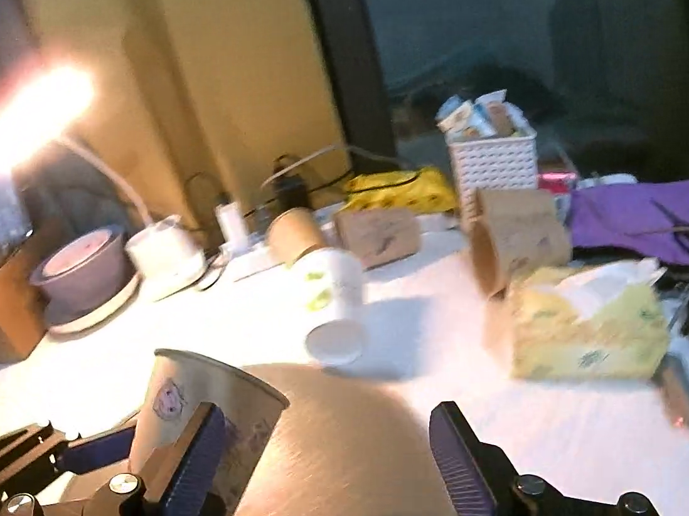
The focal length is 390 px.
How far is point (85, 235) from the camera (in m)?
0.539
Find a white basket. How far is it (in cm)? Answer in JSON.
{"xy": [483, 162], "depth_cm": 38.2}
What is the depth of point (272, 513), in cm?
22.0
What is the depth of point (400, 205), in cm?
44.9
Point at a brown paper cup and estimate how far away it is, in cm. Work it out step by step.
Pixel: (295, 233)
Opposite edges: (269, 249), (317, 222)
Span in the image = sqrt((317 - 269)^2 + (249 - 222)^2) = 55 px
Real span: about 6.6 cm
Distance = focal length * real span / span in the image = 390 * 6.6 / 55 = 46.8 cm
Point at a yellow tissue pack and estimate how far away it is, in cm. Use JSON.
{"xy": [622, 340], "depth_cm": 20.1}
